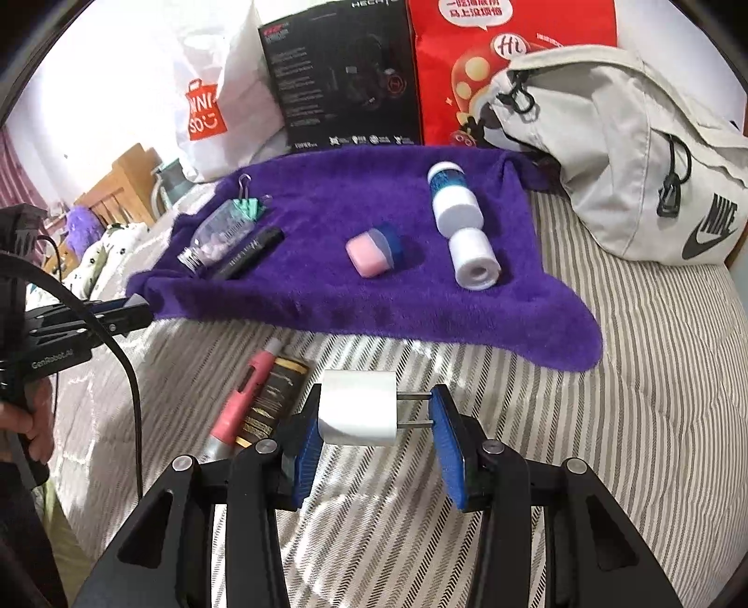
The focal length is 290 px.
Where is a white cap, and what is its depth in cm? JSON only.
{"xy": [474, 259], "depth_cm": 16.4}
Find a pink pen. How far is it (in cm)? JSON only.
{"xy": [243, 397], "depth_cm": 15.3}
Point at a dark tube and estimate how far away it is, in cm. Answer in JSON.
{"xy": [271, 397], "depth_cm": 15.5}
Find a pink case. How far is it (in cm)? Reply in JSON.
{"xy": [369, 252], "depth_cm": 19.5}
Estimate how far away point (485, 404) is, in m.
0.144
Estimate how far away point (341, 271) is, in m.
0.213
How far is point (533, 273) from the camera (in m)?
0.147
